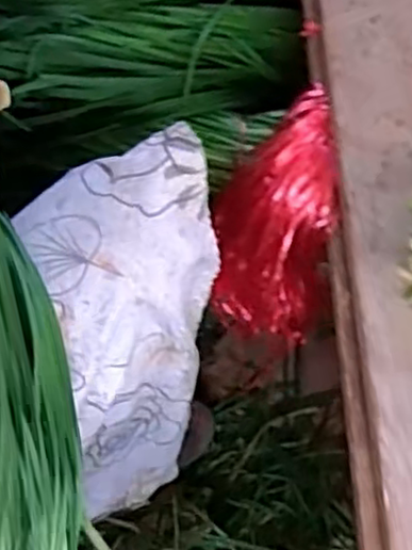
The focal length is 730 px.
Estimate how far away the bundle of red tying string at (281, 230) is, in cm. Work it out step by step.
Endpoints: (311, 87), (294, 344)
True size ≈ 20.7 cm
Size in pixels = √((311 − 294)² + (344 − 87)²) = 258 px
Depth = focal length × true size / size in pixels = 730 × 20.7 / 258 = 58.6 cm
